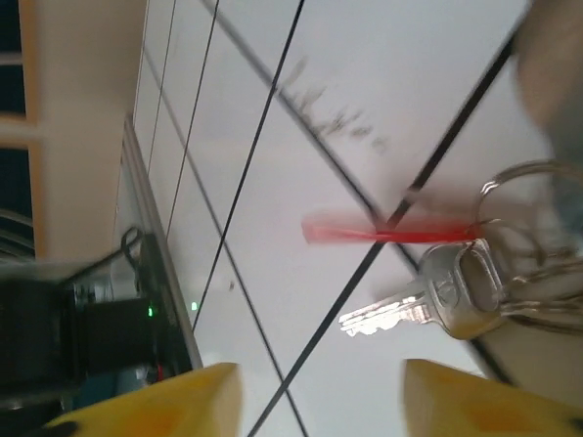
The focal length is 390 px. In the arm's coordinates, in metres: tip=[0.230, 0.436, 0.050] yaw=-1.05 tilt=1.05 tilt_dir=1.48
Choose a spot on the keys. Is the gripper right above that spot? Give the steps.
Keys: pixel (429, 298)
Going straight down, the gripper lands at: (419, 358)
Gap right in the picture ≈ 0.005 m
Gap up in the picture ≈ 0.018 m
Picture right, in the arm's axes = (cos(yaw), sin(yaw)) = (cos(-1.05), sin(-1.05)) = (0.498, -0.867)
Picture up, in the arm's axes = (-sin(yaw), cos(yaw)) = (0.867, 0.498)
Move = gap right × picture right + gap up × picture up = 0.005 × (0.498, -0.867) + 0.018 × (0.867, 0.498) = (0.018, 0.005) m
Target = tip + move = (0.230, 0.436) + (0.018, 0.005) = (0.248, 0.441) m
Distance to move = √(0.018² + 0.005²) = 0.019 m
Lined up (within 0.02 m)? 0.019 < 0.02, so yes
